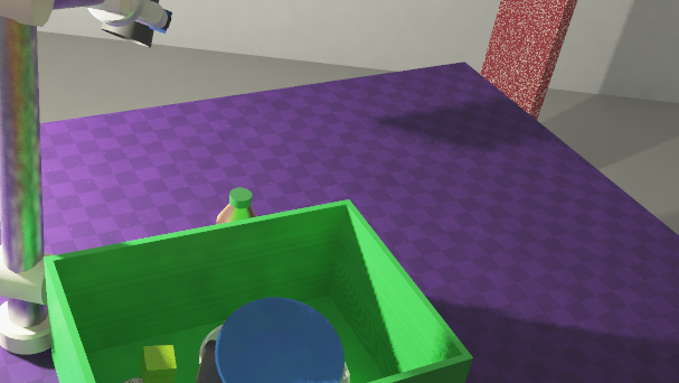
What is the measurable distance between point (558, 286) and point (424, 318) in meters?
0.408

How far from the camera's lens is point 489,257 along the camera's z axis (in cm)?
136.1

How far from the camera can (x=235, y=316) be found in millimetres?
961

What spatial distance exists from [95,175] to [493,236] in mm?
663

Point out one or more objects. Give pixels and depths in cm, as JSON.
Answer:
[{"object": "block", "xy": [158, 366], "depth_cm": 94.7}, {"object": "plate", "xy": [279, 354], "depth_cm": 96.4}]

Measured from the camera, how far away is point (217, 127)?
155.0cm

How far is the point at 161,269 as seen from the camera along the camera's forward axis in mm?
1047

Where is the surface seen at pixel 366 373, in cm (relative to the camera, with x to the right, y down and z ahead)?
(3.5, 24.1, 111.8)

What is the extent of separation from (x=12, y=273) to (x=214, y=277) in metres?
0.247

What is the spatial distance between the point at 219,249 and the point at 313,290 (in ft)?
0.622

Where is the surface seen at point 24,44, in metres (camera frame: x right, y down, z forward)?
(-0.322, -0.150, 0.861)

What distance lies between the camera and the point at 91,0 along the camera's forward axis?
3.259 feet

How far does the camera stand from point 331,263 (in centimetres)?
119.0

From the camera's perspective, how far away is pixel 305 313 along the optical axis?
987 millimetres

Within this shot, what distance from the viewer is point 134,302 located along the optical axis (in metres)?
1.060
